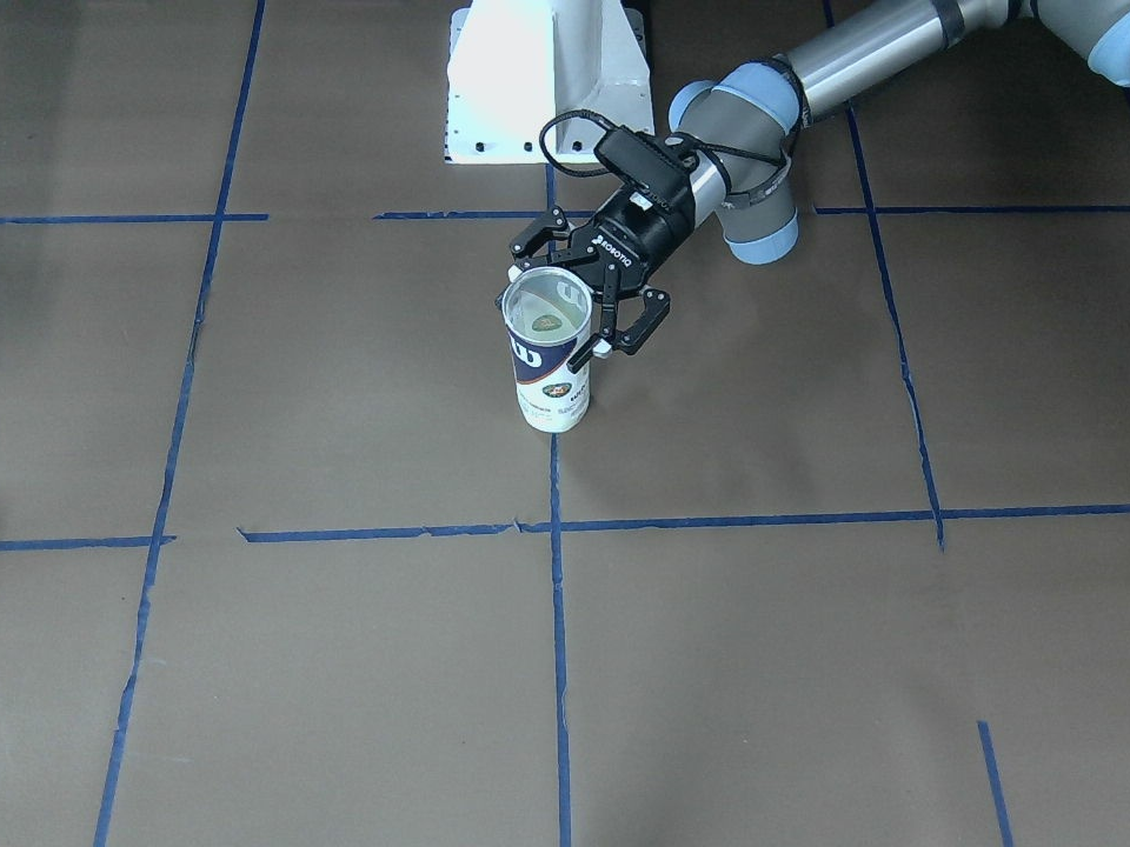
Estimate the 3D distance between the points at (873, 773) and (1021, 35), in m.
1.03
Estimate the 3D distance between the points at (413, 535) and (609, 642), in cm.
22.3
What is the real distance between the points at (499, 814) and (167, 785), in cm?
29.7
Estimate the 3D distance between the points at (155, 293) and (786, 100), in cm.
71.6
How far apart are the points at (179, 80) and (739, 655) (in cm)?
100.1
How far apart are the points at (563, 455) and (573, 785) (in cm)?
32.3
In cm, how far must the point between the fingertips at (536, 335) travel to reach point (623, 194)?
14.5
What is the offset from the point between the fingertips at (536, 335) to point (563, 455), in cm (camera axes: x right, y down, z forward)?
1.5, 11.0, 15.3
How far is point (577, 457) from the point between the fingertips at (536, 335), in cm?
19.2
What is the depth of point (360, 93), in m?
1.06
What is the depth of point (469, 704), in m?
0.76
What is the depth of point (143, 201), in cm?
97.3
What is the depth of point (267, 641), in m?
0.78
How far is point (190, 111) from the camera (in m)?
1.03
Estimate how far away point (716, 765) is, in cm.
74.6
